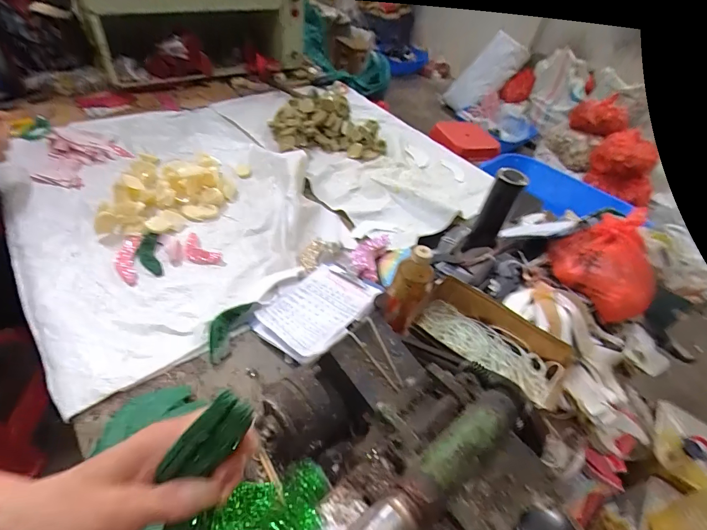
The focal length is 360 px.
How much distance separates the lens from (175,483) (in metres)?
0.20

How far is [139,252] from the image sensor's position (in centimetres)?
73.0

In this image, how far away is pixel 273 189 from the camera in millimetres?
900

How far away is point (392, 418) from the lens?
0.33m

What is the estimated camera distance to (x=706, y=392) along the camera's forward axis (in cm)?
151.3

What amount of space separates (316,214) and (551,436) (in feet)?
2.07

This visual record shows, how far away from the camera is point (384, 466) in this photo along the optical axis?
317 millimetres

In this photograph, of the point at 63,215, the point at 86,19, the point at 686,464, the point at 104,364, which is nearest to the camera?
the point at 104,364

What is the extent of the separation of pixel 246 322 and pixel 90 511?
18.32 inches

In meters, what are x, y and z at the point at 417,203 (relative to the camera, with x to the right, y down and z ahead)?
(0.174, -0.168, 0.980)

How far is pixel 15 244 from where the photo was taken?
0.71m

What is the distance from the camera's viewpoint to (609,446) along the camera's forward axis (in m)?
0.88

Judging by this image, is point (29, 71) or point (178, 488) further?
point (29, 71)

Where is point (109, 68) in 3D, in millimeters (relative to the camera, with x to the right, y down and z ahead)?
(-782, -629, 1154)

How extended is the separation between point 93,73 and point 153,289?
3.127ft

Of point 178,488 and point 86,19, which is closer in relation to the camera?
point 178,488

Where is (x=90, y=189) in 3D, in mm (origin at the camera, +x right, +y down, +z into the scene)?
(-631, -182, 865)

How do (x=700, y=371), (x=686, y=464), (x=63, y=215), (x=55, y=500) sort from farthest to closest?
(x=700, y=371)
(x=686, y=464)
(x=63, y=215)
(x=55, y=500)

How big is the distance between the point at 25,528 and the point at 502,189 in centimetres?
82.6

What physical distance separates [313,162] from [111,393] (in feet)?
2.71

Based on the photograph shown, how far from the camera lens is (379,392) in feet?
1.26

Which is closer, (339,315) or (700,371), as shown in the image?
(339,315)

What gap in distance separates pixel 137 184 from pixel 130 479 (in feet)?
2.58
